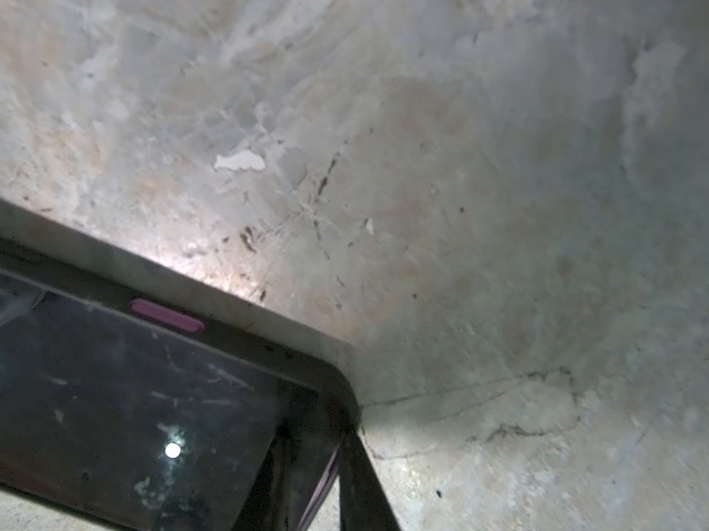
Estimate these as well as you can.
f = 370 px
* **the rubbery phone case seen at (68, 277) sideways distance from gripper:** 6.0 cm to the left
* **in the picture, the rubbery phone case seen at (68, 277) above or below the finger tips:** above
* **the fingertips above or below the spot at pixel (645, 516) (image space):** above
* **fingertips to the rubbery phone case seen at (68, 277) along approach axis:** 1.9 cm
